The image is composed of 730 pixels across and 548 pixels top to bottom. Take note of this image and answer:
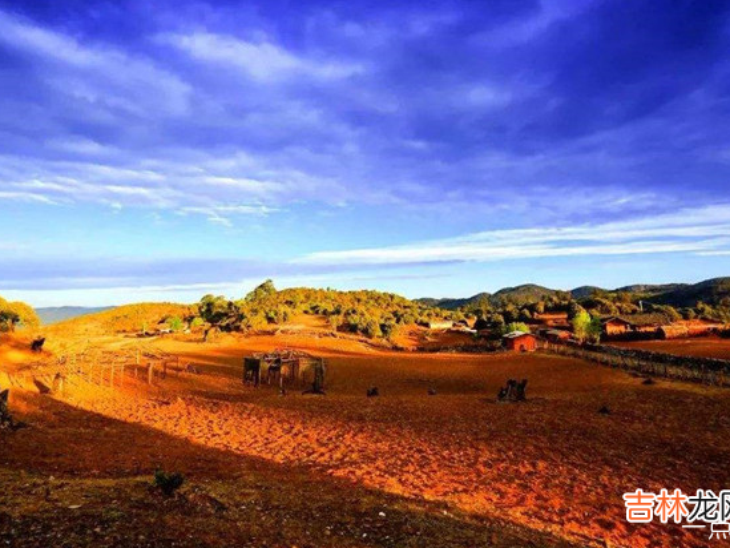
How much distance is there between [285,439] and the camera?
1755cm

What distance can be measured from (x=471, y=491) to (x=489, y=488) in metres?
0.60

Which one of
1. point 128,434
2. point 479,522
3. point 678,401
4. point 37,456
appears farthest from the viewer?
point 678,401

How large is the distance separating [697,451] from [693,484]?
3.70 meters

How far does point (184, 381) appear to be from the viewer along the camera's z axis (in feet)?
106

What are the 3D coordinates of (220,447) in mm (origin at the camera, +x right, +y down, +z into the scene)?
(-4697, 5649, 15966)

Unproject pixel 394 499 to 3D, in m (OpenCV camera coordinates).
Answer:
(0.64, 4.91, 10.63)

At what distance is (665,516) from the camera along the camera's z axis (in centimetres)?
1077

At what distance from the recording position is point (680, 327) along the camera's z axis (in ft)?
203

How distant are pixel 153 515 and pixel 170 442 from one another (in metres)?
9.22

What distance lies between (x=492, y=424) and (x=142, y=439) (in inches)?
514

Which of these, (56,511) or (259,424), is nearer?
(56,511)

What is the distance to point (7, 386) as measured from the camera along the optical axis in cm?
2218

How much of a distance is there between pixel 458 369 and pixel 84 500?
35.5 metres

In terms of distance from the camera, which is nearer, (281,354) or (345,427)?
(345,427)

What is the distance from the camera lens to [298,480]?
39.4 ft

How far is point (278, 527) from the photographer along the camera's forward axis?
8085 mm

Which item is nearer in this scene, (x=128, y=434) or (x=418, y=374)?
(x=128, y=434)

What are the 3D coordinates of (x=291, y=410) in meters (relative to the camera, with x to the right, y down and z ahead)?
(-3.54, 6.65, 23.86)

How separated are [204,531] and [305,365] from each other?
91.7 feet

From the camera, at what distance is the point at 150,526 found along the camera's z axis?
730 cm

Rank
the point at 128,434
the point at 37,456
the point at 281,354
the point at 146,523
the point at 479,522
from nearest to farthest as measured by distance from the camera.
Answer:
the point at 146,523
the point at 479,522
the point at 37,456
the point at 128,434
the point at 281,354

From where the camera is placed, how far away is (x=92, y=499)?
837 centimetres
